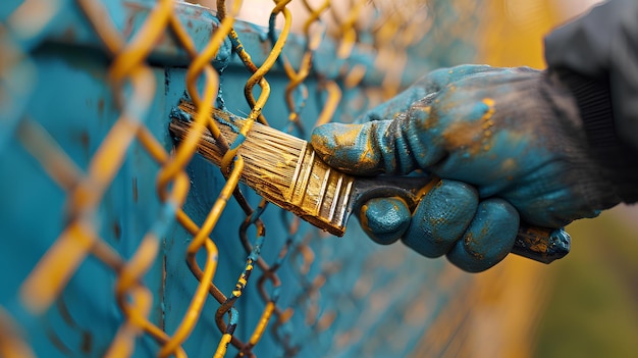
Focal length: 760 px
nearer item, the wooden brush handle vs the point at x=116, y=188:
The point at x=116, y=188.
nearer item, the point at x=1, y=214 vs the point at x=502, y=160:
The point at x=1, y=214.
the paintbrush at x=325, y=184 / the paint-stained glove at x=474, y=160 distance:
7.1 centimetres.
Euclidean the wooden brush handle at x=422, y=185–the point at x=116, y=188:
14.5 centimetres.
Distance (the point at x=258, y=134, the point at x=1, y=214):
12.2 centimetres.
